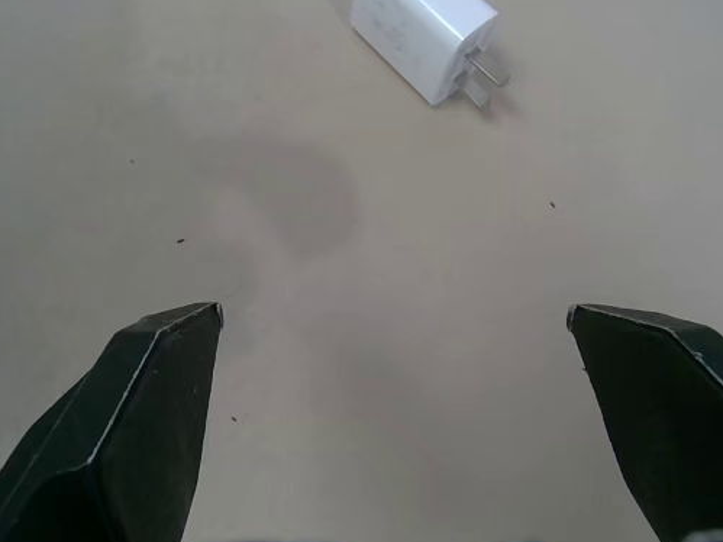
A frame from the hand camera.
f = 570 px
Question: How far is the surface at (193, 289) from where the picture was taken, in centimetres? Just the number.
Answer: 17.8

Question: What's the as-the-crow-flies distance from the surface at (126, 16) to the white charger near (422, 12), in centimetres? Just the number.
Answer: 10.6

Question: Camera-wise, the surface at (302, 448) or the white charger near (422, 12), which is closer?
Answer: surface at (302, 448)

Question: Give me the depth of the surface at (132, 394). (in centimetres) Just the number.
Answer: 6.5

